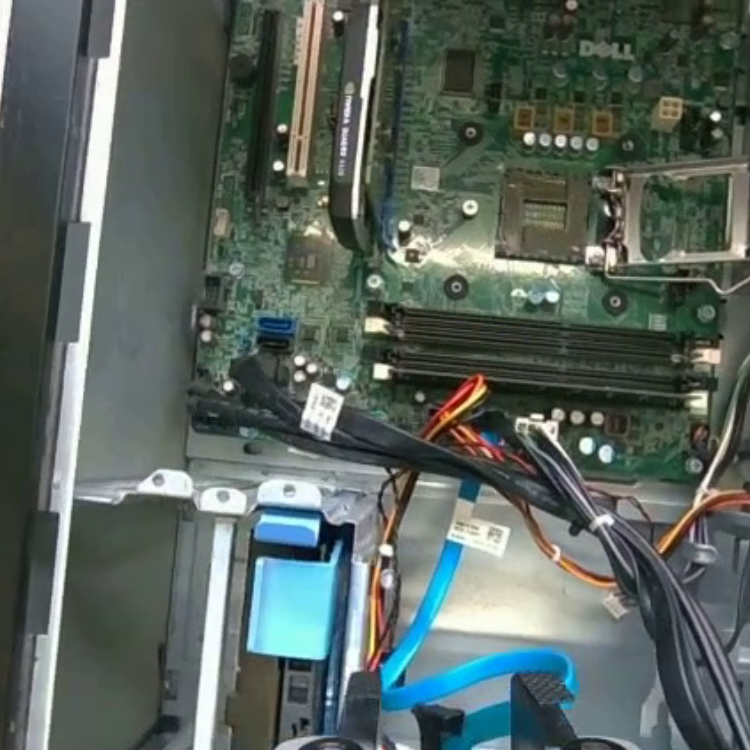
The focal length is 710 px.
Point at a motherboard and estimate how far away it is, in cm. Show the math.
Position in the image: (467, 187)
Edges: (217, 186), (744, 248)
Apparent size = √((744 - 217)² + (248 - 186)²) = 531 px
Real size ≈ 24.2 cm
Depth = focal length · real size / apparent size = 710 · 24.2 / 531 = 32.4 cm
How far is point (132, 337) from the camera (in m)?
0.257
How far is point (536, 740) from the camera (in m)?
0.127
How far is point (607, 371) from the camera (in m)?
0.320
